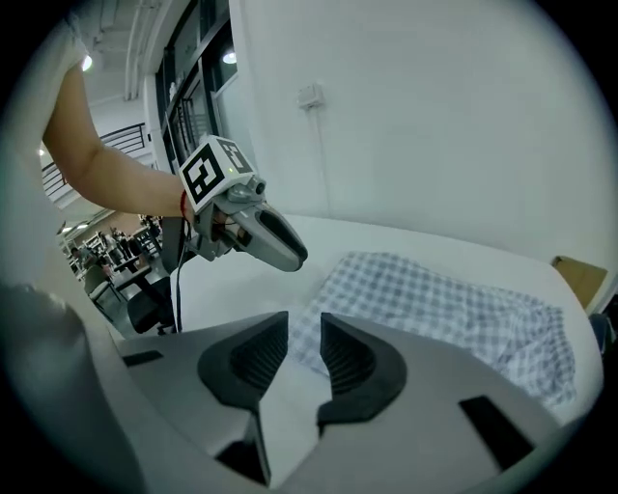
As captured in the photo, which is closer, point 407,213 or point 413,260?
point 413,260

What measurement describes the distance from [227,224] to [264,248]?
0.053 metres

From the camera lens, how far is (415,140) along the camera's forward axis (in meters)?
0.332

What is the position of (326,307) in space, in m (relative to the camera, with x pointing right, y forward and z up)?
(0.035, 0.232, -0.108)

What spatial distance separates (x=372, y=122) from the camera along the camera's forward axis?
0.375 metres

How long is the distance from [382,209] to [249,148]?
1259 mm

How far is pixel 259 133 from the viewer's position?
60.7 centimetres

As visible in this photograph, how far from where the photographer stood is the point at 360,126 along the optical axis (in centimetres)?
40.3

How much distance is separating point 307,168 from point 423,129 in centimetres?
45.7

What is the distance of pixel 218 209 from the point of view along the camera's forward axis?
146 mm

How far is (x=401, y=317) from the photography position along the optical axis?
184 mm

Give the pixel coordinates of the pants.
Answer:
(444, 299)

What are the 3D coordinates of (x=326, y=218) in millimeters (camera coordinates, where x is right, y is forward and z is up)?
(97, 671, 115)

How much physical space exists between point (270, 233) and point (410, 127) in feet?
1.711

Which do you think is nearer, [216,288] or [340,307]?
[340,307]

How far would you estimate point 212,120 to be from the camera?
108.3 cm

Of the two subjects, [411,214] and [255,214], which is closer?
[255,214]

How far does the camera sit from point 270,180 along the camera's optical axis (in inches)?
28.60
